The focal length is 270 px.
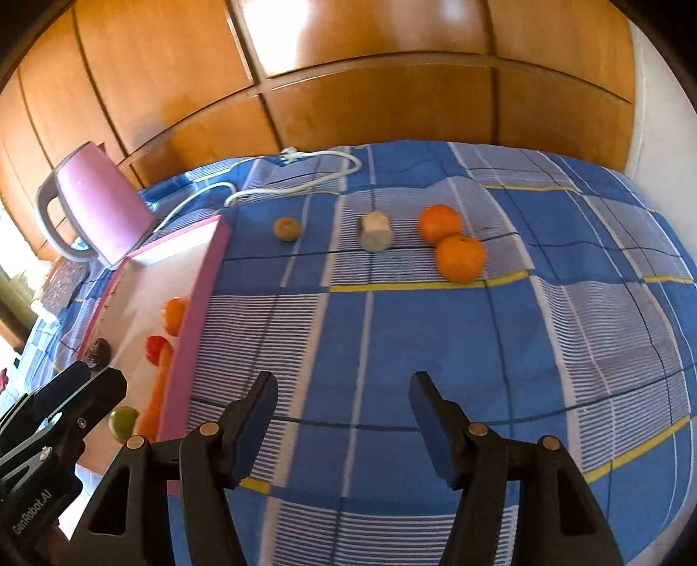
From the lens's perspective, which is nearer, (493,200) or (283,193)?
(493,200)

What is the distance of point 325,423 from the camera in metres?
0.148

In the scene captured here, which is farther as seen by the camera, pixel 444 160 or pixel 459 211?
pixel 444 160

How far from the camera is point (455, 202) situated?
249 mm

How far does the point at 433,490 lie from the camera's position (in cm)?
11.0

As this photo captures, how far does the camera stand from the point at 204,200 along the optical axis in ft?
1.271

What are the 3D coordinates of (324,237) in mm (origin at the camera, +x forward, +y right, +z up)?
(264, -18, 67)

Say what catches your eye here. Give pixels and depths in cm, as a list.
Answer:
- small brown fruit (288, 229): 26.1 cm

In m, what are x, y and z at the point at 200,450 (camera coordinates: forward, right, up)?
(0.061, -0.041, -0.043)

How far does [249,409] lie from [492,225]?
24.3cm

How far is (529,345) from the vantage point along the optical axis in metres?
0.144

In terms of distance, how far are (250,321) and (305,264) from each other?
0.074m

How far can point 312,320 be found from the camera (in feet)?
0.662

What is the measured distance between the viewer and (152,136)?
14.93 inches

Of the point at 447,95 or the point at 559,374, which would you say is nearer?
the point at 559,374

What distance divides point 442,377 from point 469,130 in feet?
1.406

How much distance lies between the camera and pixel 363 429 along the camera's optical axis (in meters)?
0.141

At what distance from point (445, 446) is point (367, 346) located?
11.0 centimetres
